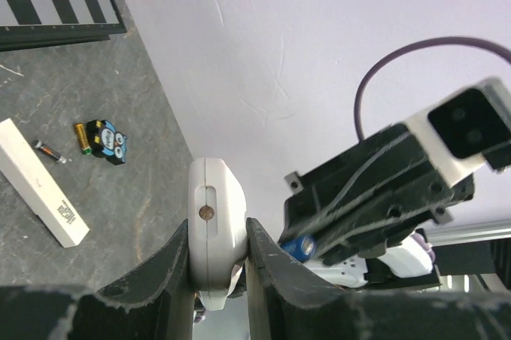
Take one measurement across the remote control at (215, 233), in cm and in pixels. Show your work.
Real size ≈ 2.0 cm
Opposite edges: (188, 234), (246, 233)
Apparent size = √((246 - 188)² + (234 - 233)²) = 58 px
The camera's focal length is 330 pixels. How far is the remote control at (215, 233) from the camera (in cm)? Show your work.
Depth = focal length × real size / apparent size = 330 × 2.0 / 58 = 11.4 cm
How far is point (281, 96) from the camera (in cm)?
72.2
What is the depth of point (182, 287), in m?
0.090
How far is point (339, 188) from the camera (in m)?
0.237
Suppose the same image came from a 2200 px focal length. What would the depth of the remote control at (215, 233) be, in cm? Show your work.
Depth = focal length × real size / apparent size = 2200 × 2.0 / 58 = 75.9 cm
